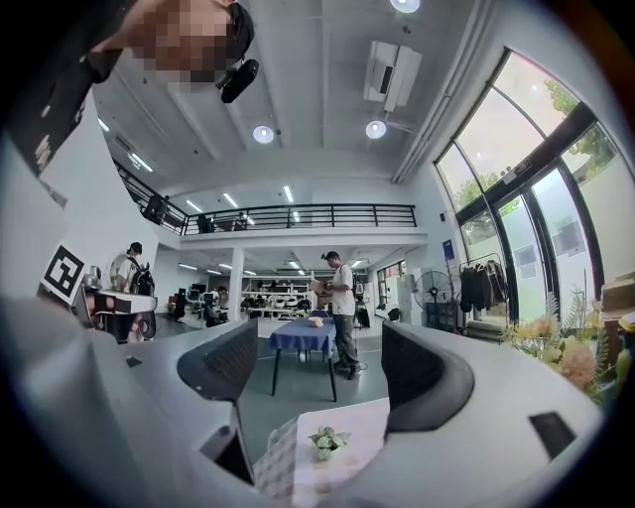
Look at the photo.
hey which is further back, the spot at 438,246 or the spot at 392,313
the spot at 392,313
Looking at this photo, what's the depth of the spot at 444,191?
around 2.94 m
Compared with the spot at 289,361, is the spot at 340,239 closer to the camera? Yes or no?
no
